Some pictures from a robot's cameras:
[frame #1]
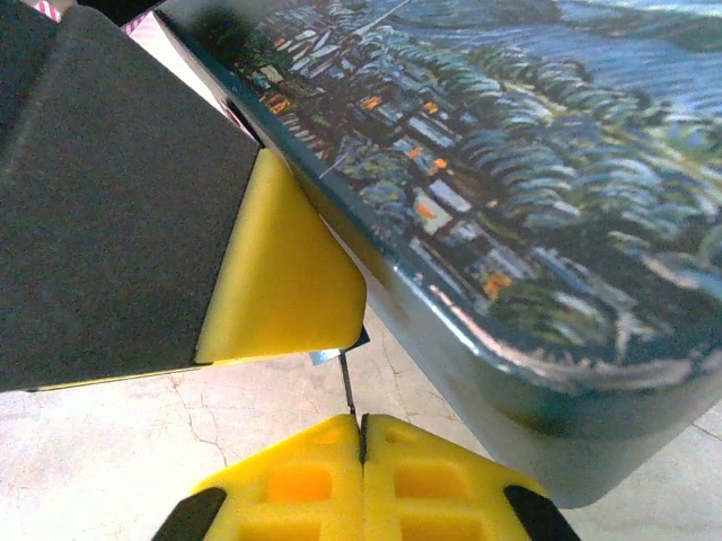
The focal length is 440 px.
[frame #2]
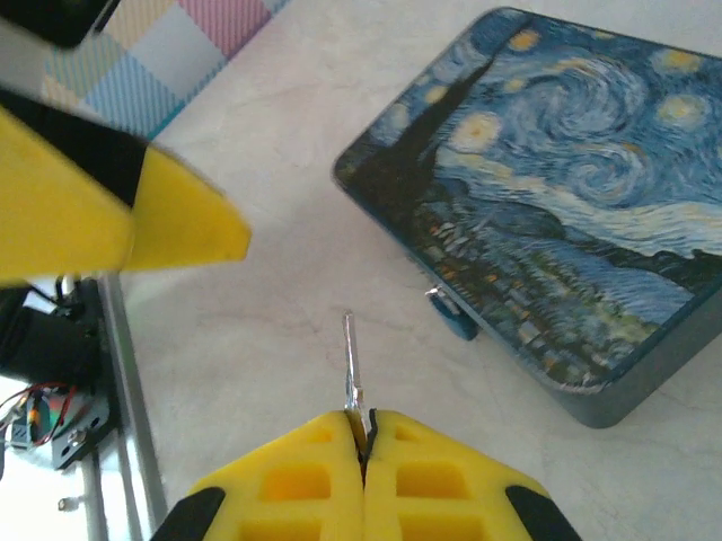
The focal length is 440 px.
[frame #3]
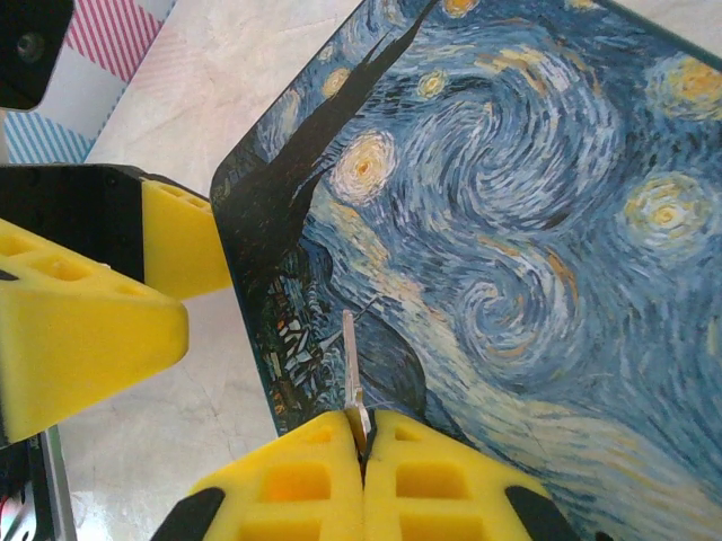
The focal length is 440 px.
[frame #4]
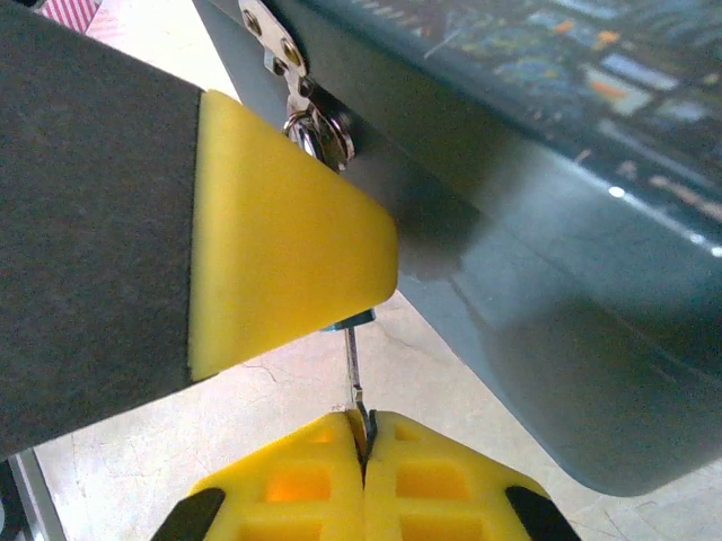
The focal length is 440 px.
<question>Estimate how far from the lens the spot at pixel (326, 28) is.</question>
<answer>around 68 millimeters</answer>
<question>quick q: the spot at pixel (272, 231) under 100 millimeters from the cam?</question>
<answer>yes</answer>
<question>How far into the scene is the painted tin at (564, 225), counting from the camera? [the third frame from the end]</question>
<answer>around 161 millimeters</answer>
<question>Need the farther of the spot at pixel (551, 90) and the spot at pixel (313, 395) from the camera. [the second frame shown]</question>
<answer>the spot at pixel (313, 395)</answer>
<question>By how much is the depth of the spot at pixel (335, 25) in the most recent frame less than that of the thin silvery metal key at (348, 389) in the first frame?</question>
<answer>94 millimeters</answer>
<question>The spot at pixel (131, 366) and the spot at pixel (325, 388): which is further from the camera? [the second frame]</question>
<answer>the spot at pixel (131, 366)</answer>
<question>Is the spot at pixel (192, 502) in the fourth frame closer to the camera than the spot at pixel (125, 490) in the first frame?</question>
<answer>yes</answer>
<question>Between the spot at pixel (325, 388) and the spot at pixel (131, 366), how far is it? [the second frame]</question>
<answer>around 205 millimeters</answer>
